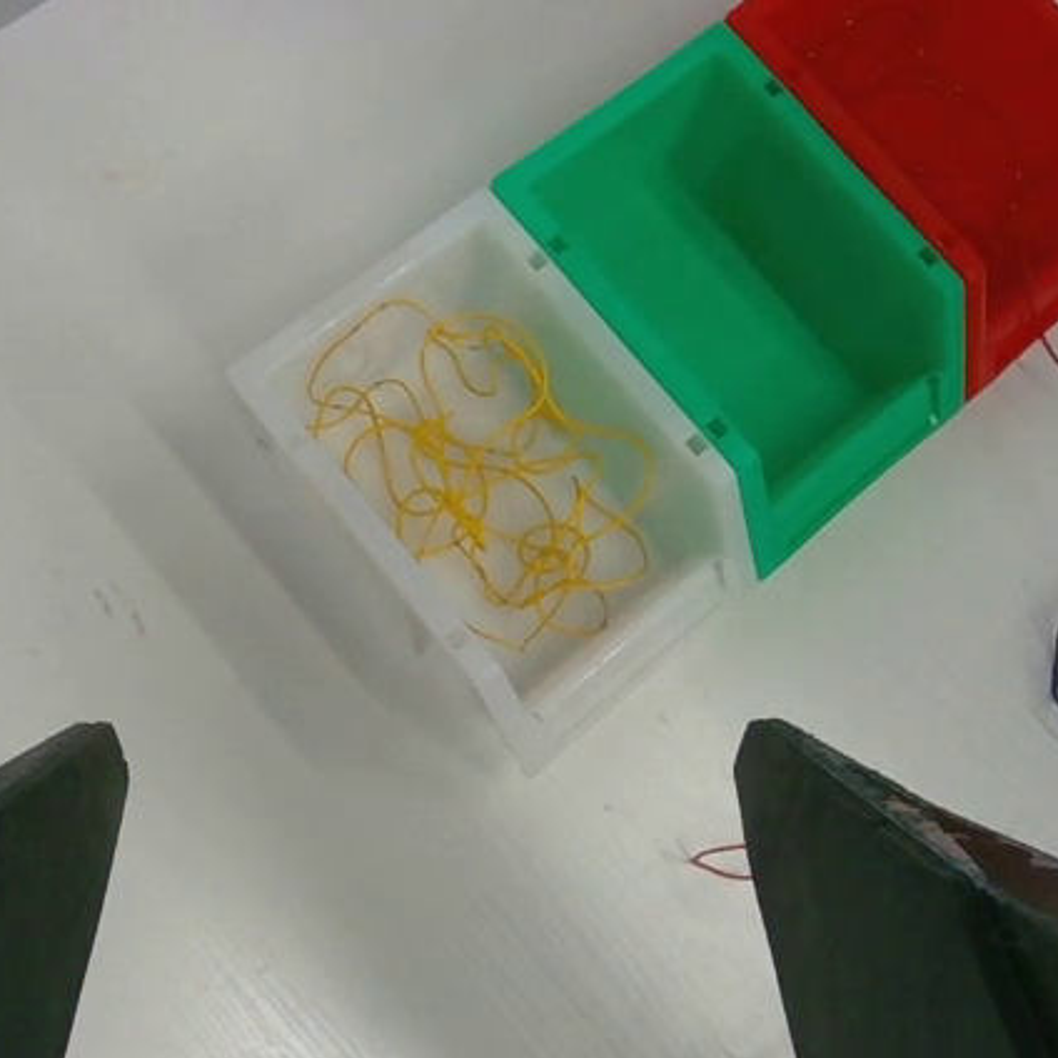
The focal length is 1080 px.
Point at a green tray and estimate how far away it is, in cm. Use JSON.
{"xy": [764, 280], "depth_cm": 48.3}
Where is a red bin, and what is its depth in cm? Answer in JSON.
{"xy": [979, 106], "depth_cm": 47.7}
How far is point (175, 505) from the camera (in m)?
0.448
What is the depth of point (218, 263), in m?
0.468
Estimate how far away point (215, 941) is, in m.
0.417
